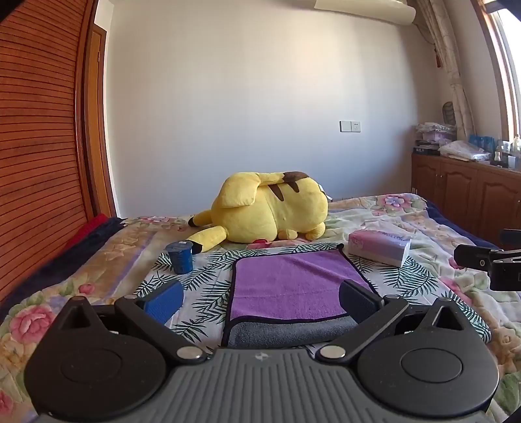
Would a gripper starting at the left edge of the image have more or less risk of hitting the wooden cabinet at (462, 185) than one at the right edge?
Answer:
less
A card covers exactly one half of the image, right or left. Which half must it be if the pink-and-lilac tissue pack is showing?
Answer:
left
